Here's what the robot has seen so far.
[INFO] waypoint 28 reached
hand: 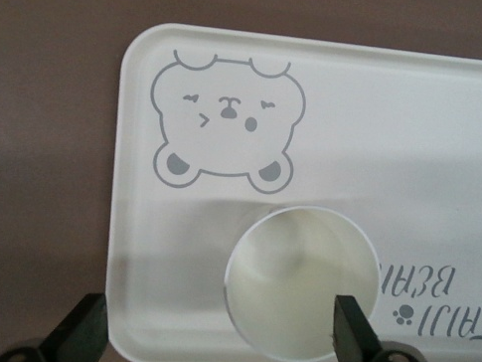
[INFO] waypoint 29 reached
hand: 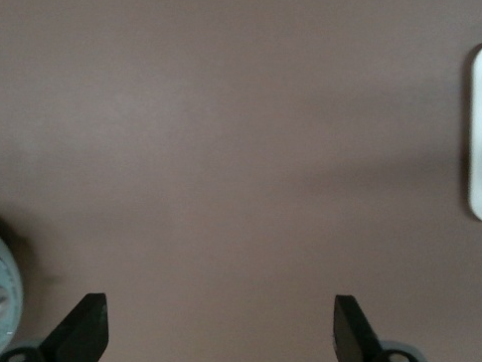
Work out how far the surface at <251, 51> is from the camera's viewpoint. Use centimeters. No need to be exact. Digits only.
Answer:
46
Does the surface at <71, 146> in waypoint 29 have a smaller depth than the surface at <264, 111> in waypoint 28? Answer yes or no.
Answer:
no
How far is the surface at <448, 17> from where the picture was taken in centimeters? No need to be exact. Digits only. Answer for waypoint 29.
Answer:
44
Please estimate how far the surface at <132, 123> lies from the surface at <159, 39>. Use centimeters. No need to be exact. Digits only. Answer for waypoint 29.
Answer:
11
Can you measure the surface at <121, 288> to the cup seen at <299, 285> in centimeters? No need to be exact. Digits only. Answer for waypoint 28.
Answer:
12
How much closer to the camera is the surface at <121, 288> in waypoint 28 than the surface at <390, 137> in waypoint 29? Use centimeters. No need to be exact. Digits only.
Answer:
22
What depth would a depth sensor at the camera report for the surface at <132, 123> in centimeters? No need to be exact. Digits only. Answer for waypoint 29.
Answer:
49
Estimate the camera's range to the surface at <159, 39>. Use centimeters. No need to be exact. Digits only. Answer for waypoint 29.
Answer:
47
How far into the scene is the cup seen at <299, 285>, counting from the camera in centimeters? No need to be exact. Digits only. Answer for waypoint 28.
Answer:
26
